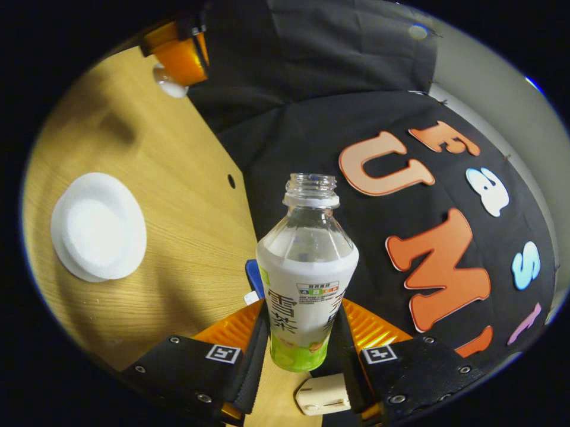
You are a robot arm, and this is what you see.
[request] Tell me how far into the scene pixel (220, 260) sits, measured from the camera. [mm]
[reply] 375
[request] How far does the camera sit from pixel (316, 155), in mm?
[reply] 639
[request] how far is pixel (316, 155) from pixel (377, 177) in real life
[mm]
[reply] 231
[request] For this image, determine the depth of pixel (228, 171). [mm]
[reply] 631
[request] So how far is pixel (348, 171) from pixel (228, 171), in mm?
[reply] 407
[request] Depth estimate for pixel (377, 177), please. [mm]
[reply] 544
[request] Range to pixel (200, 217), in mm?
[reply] 370
